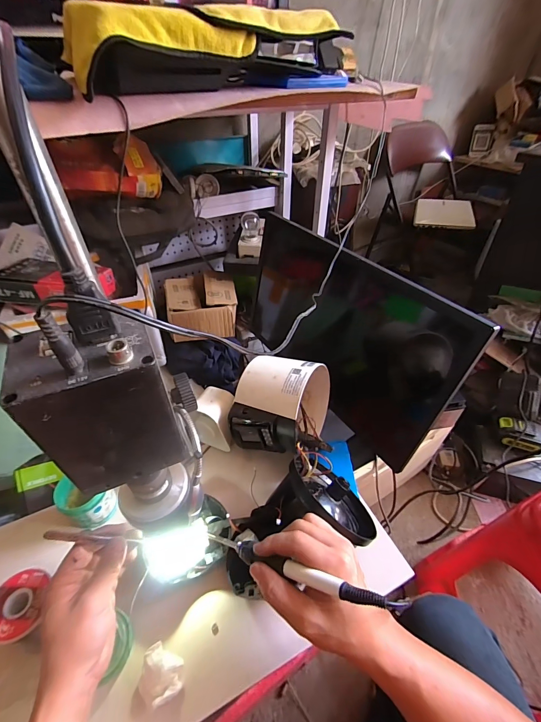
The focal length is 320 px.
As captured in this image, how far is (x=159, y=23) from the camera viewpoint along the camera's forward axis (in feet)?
1.311

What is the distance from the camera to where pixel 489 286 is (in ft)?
3.695

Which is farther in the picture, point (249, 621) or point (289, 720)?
point (289, 720)

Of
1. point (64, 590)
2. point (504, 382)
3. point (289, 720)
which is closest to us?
point (64, 590)

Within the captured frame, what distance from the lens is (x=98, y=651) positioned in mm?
296

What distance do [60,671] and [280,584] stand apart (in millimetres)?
201

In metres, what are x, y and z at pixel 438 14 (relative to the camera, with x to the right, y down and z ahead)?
(0.709, -1.462, 1.362)

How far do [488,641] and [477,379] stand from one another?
86.0 centimetres

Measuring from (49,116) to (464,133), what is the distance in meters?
2.105

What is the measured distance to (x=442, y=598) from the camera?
1.351 feet

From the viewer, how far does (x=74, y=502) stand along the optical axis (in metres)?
0.441

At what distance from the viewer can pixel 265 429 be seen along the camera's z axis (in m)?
0.462

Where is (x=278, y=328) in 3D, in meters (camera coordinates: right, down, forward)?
(0.028, -0.111, 1.106)

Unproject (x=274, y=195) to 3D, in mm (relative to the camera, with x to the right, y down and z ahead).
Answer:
(16, -583, 1135)

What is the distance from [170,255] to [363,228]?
1036 mm

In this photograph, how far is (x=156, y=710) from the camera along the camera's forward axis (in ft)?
1.067

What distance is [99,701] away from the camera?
1.088 feet

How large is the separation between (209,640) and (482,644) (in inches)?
11.86

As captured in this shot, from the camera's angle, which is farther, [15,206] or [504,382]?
[504,382]

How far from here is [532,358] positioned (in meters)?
0.939

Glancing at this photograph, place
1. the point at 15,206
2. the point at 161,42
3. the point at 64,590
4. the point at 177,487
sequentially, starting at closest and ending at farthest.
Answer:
the point at 177,487, the point at 64,590, the point at 161,42, the point at 15,206

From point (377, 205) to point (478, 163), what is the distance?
0.661 m

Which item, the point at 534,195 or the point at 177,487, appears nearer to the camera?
the point at 177,487
